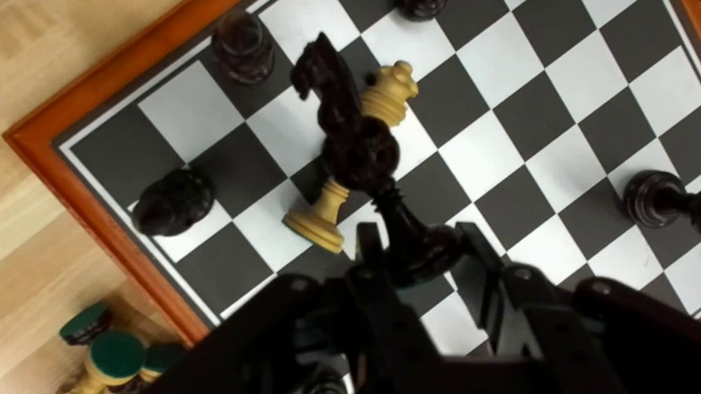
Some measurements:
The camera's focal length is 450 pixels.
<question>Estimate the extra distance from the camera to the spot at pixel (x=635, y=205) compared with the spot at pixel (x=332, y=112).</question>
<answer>134 millimeters</answer>
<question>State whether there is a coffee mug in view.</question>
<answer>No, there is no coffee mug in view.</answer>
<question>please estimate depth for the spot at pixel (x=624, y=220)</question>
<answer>290 millimeters</answer>
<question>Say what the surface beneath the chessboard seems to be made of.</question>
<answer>It seems to be made of wood.</answer>
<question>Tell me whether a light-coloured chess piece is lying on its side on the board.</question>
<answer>Yes, a light-coloured chess piece is lying on its side on the board.</answer>
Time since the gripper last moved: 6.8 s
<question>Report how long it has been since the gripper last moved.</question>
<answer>It has been 6.8 s since the gripper last moved.</answer>
